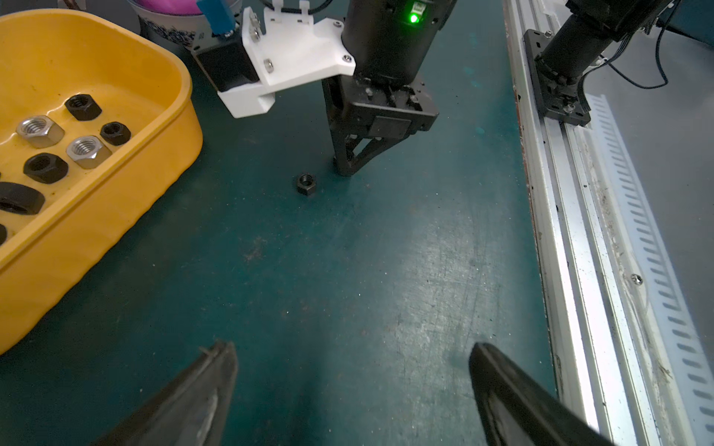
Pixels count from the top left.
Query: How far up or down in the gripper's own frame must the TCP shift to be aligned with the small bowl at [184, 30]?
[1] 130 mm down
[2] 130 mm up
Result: [2]
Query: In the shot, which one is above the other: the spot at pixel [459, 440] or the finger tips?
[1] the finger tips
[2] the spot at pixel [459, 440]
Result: [1]
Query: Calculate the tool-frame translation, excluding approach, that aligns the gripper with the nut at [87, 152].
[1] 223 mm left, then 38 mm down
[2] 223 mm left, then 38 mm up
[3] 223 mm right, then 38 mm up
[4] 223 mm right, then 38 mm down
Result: [2]
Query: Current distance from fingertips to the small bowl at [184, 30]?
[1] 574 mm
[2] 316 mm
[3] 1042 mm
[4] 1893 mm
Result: [2]
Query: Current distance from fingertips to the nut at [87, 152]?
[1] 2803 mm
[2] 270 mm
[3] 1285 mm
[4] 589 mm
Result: [2]
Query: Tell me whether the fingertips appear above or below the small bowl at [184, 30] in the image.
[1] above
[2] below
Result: [2]
